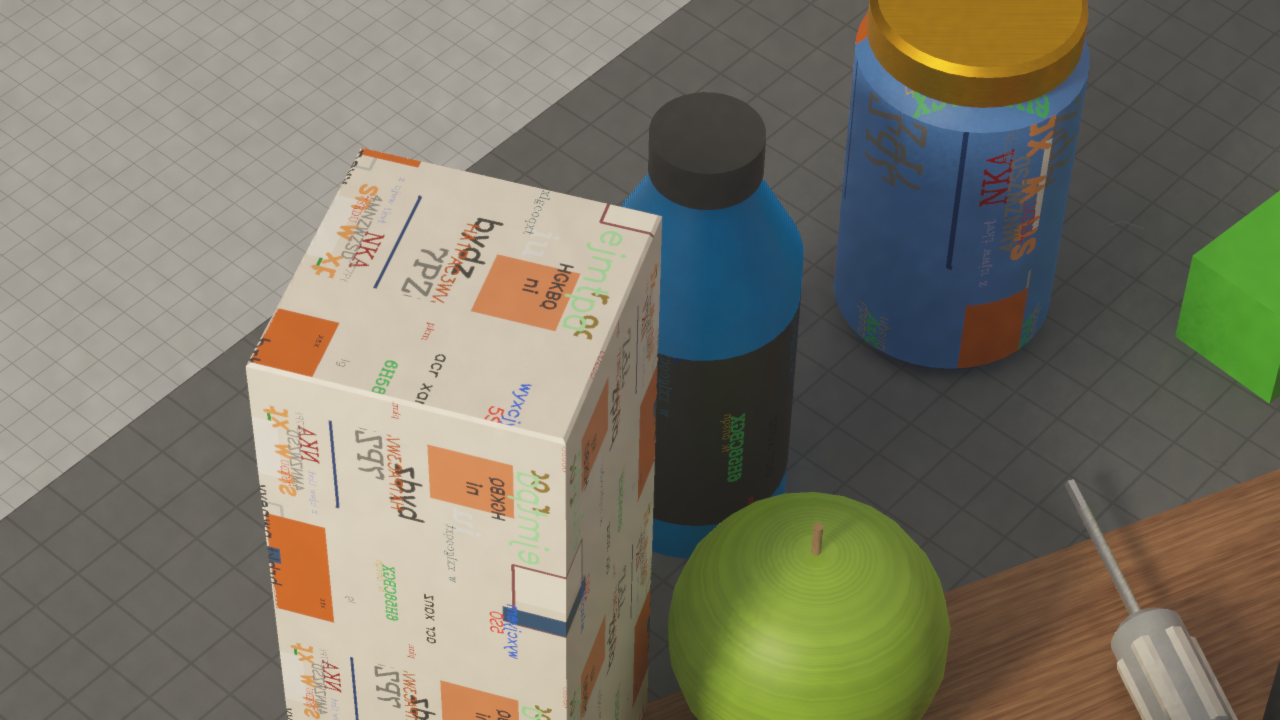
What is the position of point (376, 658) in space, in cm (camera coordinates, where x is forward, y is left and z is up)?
(72.6, 6.2, -7.1)

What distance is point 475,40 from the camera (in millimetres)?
2002

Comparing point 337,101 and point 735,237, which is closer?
point 735,237

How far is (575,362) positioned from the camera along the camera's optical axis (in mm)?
661

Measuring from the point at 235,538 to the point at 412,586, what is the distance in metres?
0.182

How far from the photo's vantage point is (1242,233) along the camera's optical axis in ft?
2.981

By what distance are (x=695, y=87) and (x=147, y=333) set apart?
2.906 ft

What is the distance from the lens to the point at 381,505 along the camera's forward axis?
68.1 cm

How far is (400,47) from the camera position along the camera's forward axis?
1.996 metres

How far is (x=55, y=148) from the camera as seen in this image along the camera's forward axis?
192.8 centimetres

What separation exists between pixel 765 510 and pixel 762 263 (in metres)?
0.064

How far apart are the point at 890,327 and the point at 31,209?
3.570 feet

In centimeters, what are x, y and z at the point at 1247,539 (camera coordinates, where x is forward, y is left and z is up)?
(87.5, -17.3, -5.1)

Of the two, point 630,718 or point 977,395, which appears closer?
point 630,718

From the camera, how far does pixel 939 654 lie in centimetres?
79.2

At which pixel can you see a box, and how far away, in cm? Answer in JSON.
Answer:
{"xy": [462, 451], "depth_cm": 65.8}

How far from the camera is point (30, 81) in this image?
196.9 centimetres

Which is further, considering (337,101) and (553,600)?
(337,101)
